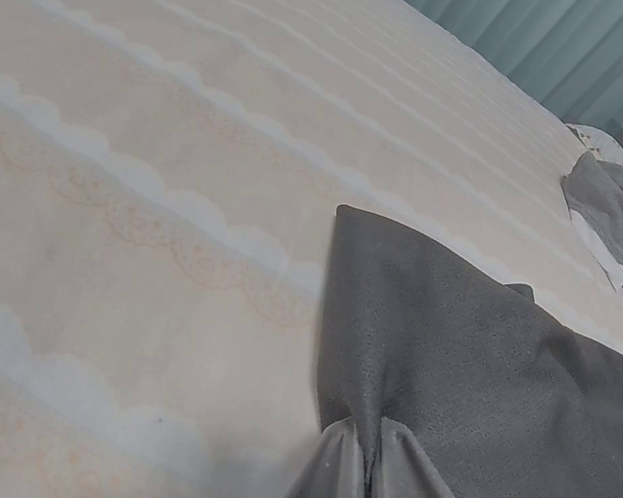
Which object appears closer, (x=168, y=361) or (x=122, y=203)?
(x=168, y=361)

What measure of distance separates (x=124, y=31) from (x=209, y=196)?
0.459 feet

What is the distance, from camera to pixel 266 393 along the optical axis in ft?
0.345

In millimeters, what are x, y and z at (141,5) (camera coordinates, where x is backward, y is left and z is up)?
(-209, 127, 172)

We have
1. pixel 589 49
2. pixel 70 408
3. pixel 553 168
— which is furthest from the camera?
pixel 589 49

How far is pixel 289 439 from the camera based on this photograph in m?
0.099

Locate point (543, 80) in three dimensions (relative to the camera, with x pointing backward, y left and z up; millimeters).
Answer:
(-1234, -1006, 762)

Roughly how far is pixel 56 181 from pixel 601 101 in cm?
188.6

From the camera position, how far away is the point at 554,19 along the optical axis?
1.049 metres

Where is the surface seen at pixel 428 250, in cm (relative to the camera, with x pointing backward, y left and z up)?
(-15.7, -5.5, -0.1)

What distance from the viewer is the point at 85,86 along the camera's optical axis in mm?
145

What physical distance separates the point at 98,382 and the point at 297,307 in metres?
0.070

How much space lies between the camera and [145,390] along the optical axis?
0.091m

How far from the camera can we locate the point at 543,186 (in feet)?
1.245

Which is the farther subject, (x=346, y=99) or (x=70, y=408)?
(x=346, y=99)

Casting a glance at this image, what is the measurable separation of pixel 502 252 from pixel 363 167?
11.7 centimetres

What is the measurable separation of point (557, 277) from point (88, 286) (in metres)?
0.310

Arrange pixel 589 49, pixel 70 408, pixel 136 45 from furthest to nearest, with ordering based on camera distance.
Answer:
pixel 589 49 → pixel 136 45 → pixel 70 408

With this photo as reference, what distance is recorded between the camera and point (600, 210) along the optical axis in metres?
0.351

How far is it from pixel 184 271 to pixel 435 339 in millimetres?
98

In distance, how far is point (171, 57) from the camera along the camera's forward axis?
186mm

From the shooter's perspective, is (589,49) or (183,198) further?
(589,49)

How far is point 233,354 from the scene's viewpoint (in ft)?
0.355
